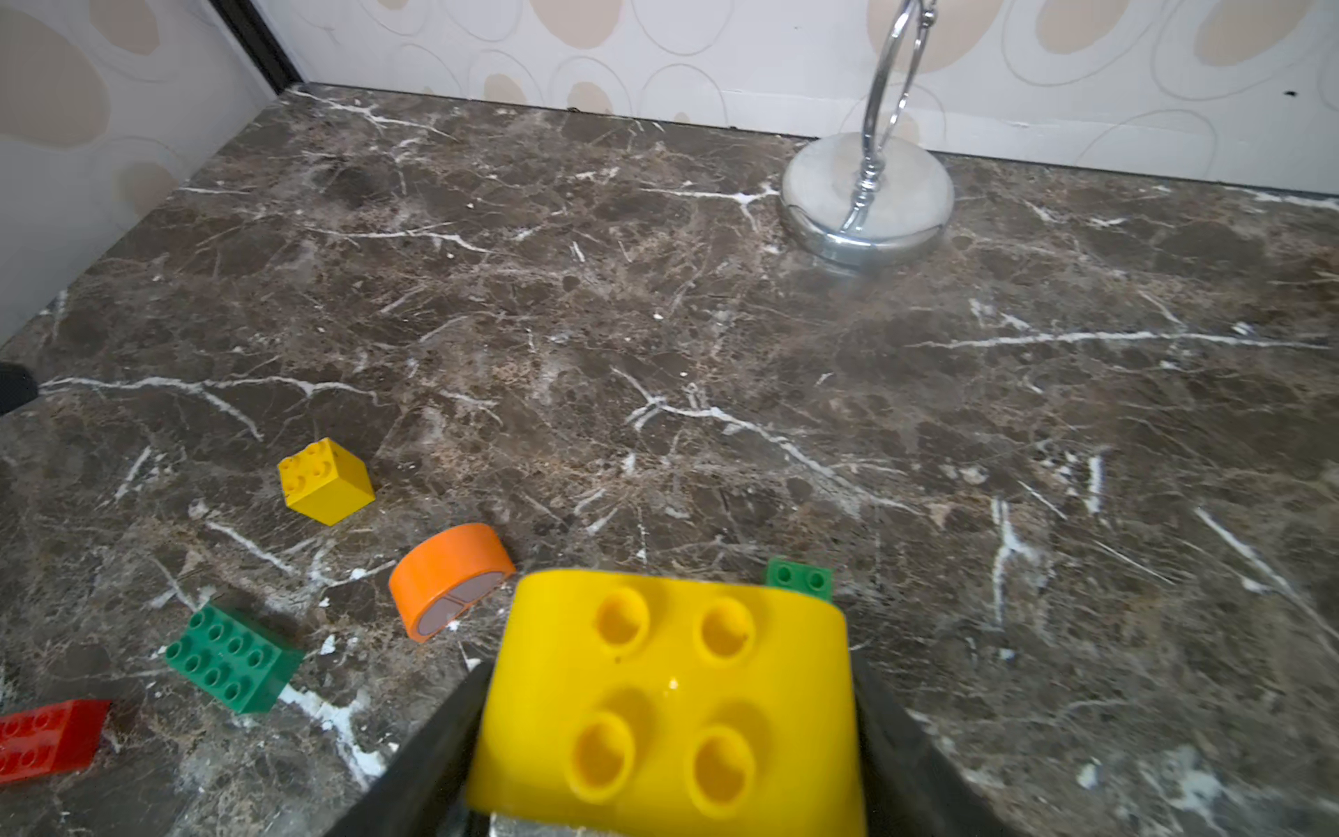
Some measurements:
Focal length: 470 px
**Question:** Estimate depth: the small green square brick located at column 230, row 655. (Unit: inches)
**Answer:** about 10.3 in

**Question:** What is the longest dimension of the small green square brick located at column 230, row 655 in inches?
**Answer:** about 2.6 in

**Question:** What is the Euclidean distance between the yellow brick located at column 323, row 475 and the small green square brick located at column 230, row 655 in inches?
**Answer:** about 3.9 in

